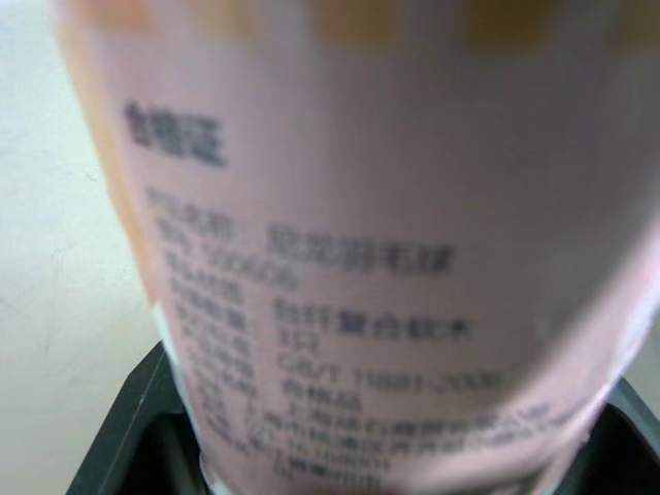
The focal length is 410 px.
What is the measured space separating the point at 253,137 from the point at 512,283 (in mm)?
33

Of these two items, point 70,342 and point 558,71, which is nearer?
point 558,71

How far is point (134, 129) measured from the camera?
0.054 metres

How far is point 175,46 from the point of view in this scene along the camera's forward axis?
47 millimetres

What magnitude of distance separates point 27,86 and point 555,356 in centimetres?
16.7

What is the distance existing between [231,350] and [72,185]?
4.09 inches

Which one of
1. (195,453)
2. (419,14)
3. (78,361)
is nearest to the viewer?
(419,14)

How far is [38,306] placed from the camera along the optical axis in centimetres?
11.2

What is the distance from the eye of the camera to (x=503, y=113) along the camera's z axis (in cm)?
4.2

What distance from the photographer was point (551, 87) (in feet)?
0.139

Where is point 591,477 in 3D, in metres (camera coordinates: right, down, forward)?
(0.042, 0.037, 0.064)

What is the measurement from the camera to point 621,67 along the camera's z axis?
42mm

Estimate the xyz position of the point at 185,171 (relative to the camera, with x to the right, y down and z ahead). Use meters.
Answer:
(-0.017, -0.009, 0.049)

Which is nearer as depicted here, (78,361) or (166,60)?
(166,60)

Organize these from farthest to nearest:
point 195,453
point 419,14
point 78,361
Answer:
point 78,361 > point 195,453 > point 419,14

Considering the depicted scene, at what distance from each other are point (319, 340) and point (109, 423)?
0.038m

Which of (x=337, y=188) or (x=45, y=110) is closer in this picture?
(x=337, y=188)

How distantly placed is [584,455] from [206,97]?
0.077m

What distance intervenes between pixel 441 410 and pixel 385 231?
0.023m

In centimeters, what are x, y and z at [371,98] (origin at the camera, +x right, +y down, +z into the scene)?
(0.4, -1.5, 4.1)

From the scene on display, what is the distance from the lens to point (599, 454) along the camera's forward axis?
0.206ft

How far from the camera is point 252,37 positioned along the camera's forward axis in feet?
0.140

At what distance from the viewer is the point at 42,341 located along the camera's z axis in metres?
0.109
